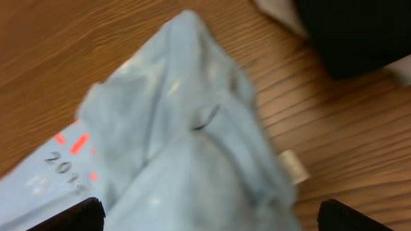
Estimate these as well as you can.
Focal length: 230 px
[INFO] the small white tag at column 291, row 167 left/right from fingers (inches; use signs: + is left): -2.5
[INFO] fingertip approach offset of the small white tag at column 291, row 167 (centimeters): 8.1
